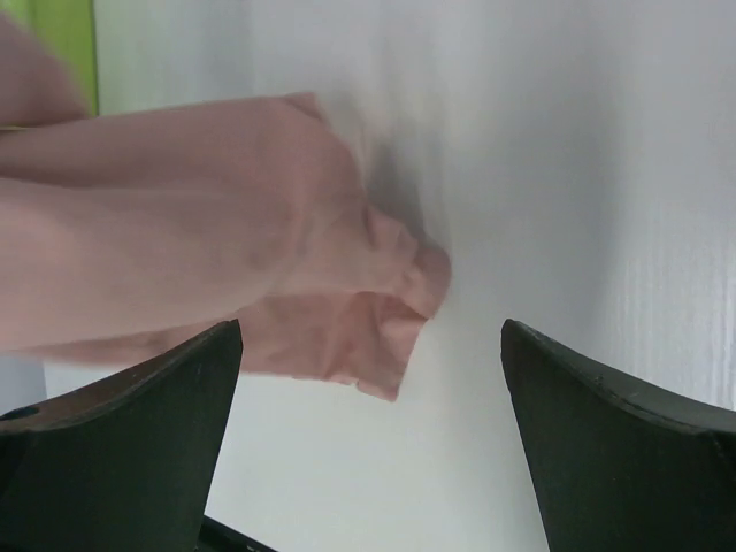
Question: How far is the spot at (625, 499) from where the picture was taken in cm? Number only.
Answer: 7.7

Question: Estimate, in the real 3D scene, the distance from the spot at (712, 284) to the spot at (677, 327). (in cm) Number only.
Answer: 2.8

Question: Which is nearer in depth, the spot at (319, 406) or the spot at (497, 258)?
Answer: spot at (497, 258)

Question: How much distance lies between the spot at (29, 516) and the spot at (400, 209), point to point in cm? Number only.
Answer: 29.1

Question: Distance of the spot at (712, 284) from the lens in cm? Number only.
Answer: 23.7

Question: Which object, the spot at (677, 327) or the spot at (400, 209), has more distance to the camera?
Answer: spot at (400, 209)

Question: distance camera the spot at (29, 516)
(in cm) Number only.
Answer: 6.3

